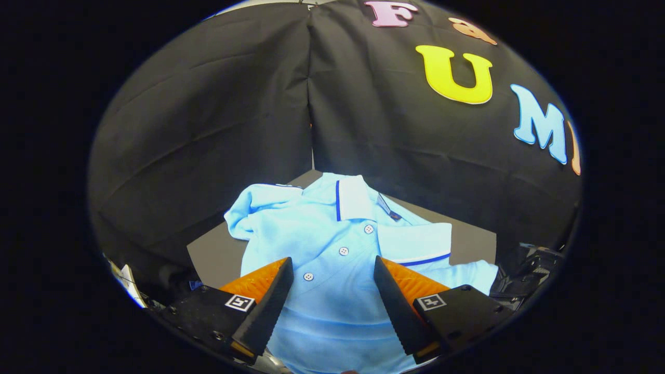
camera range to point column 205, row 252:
18.6 cm
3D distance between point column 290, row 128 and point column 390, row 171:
49.8 cm
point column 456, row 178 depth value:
59.8 cm
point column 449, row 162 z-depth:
58.7 cm
